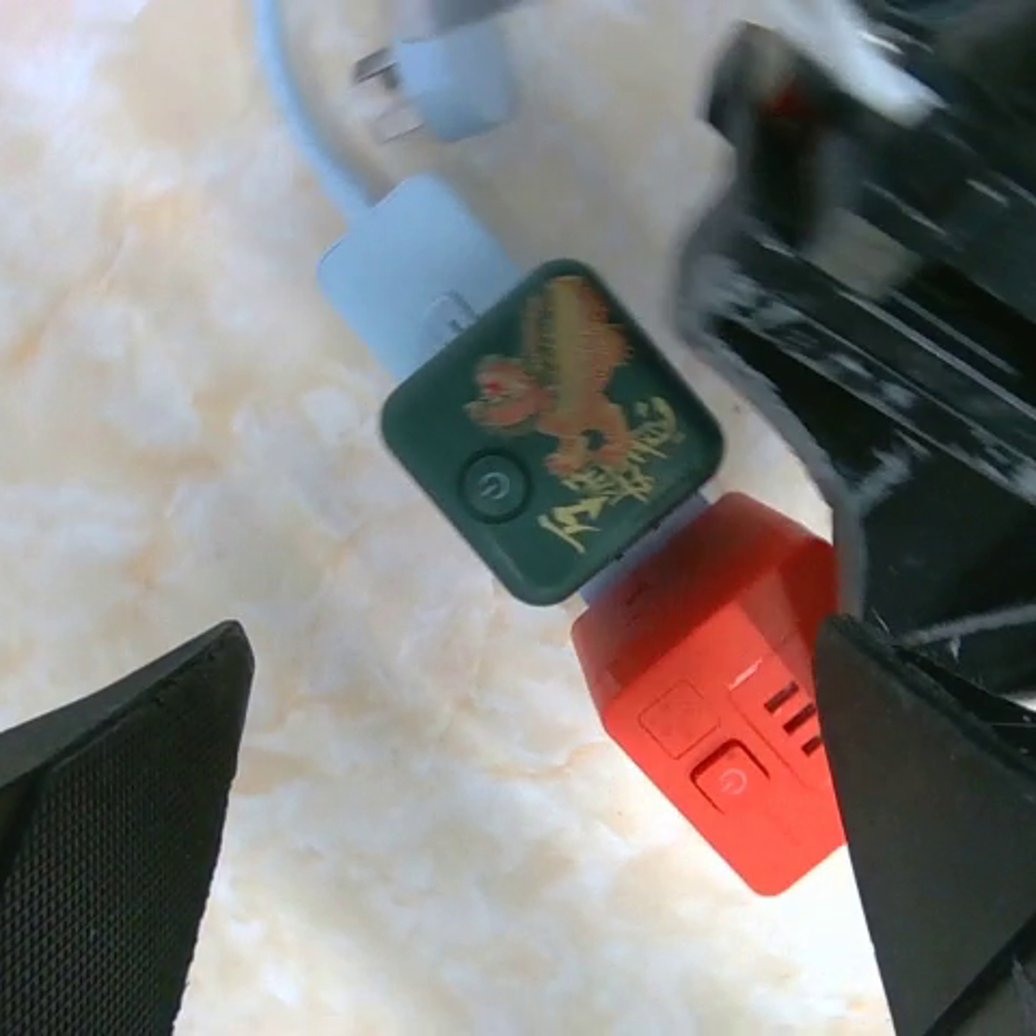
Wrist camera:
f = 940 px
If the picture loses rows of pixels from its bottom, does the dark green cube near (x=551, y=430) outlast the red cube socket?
yes
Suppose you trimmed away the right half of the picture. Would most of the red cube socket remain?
no
